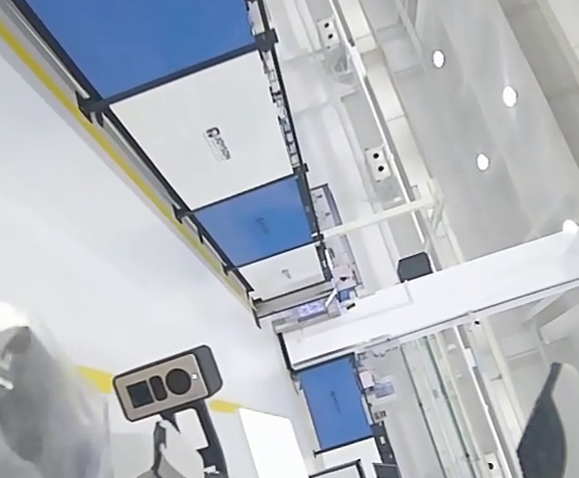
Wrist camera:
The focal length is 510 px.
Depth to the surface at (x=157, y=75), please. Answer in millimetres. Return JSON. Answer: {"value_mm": 3061}
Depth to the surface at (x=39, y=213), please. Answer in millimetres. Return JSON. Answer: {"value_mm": 2112}
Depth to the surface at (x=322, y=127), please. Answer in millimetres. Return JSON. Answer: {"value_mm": 6913}
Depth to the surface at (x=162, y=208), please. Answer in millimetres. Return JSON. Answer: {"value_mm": 4020}
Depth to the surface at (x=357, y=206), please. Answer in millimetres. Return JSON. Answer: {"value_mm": 6735}
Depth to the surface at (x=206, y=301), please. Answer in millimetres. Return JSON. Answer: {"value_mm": 4341}
